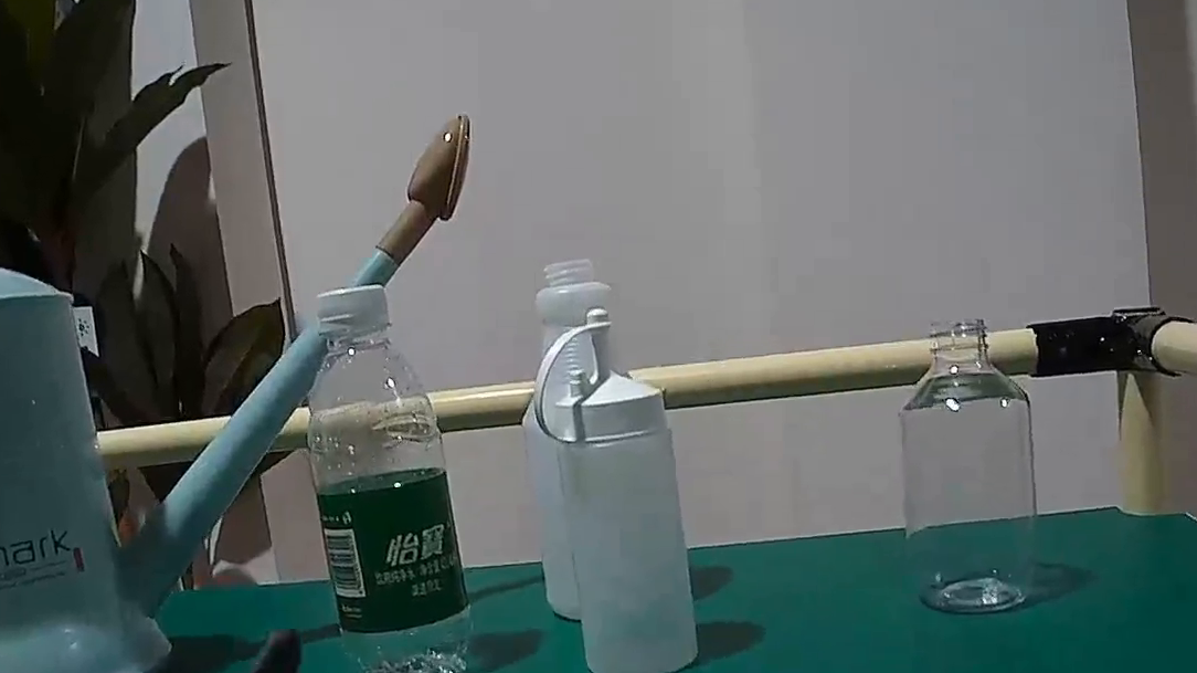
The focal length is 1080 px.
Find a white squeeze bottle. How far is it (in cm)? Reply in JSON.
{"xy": [611, 438], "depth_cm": 45.7}
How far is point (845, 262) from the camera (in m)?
1.47
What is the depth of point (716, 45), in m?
1.61
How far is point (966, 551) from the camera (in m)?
0.50
